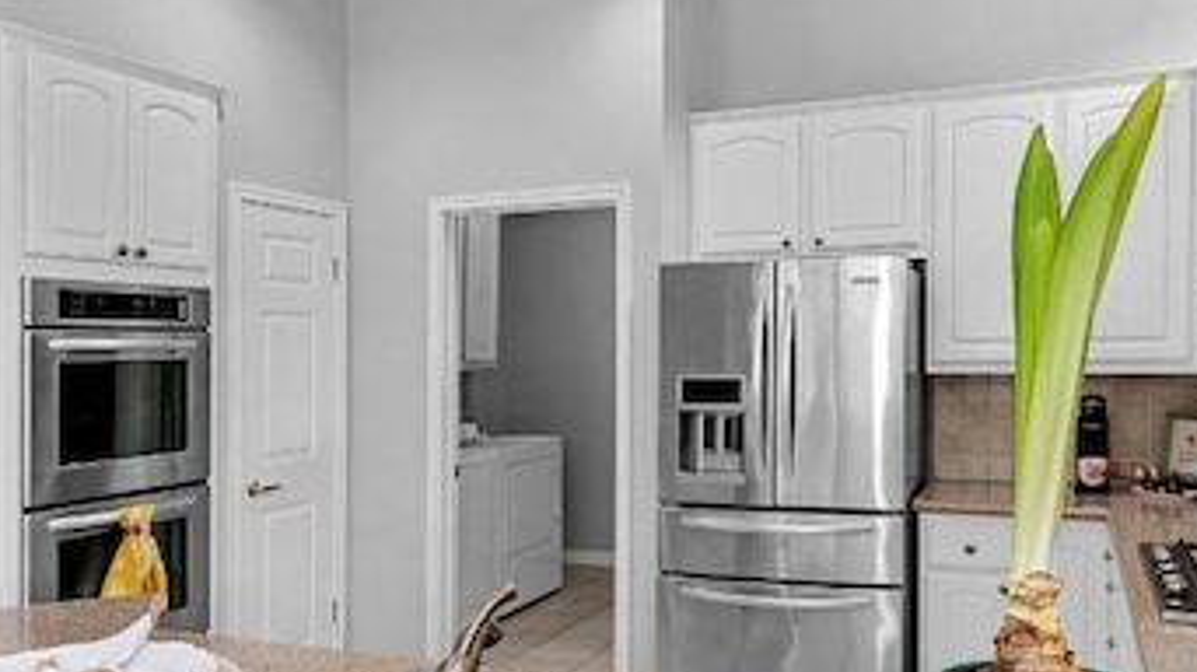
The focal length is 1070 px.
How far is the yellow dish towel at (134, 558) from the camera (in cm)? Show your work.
Edge pixels: (125, 507), (162, 613)
Actual span ≈ 34.9 cm
Apparent span = √((162 − 125)² + (613 − 507)²) = 112 px
Depth = focal length × actual span ÷ apparent span = 1070 × 34.9 ÷ 112 = 333.4 cm
